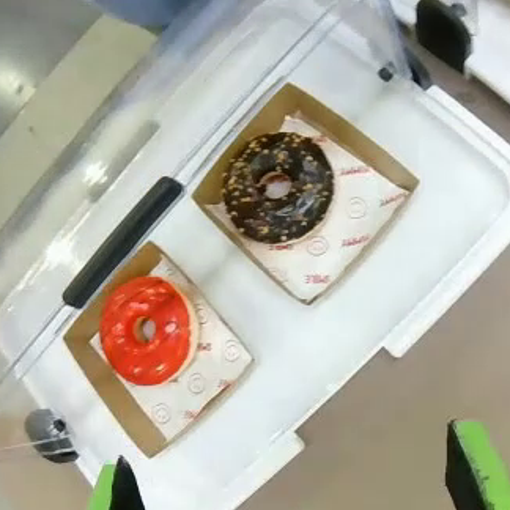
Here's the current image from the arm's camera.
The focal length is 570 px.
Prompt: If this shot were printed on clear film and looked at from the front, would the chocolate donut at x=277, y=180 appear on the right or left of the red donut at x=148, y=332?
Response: right

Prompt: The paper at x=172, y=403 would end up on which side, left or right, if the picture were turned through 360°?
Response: left

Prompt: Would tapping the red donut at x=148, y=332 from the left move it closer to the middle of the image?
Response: yes

